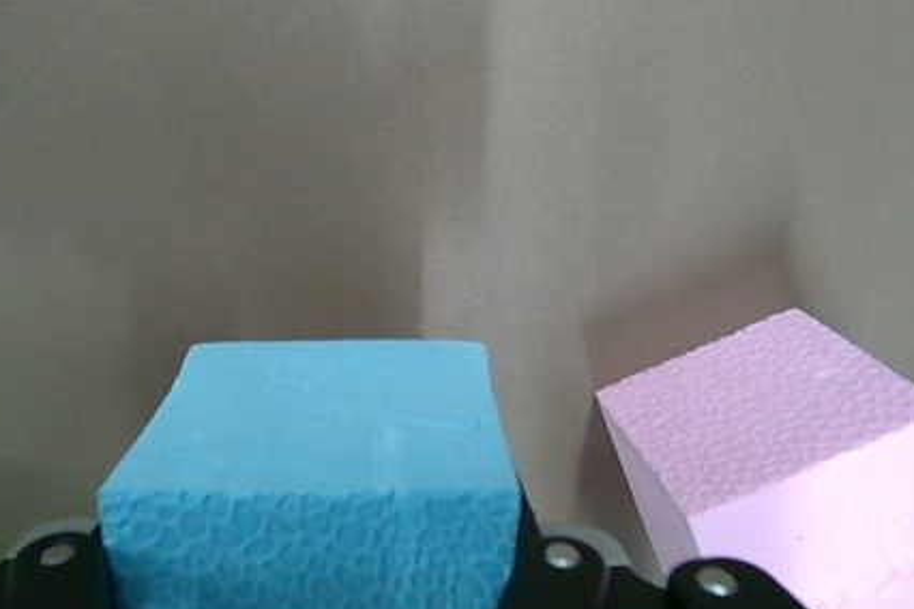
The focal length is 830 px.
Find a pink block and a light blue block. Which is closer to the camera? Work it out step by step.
Pink block: at (779, 453), depth ≈ 17.8 cm
Light blue block: at (314, 507), depth ≈ 11.1 cm
Depths: 11.1 < 17.8
Answer: light blue block
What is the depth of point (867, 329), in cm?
22.9
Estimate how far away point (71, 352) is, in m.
0.21
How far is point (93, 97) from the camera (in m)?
0.20
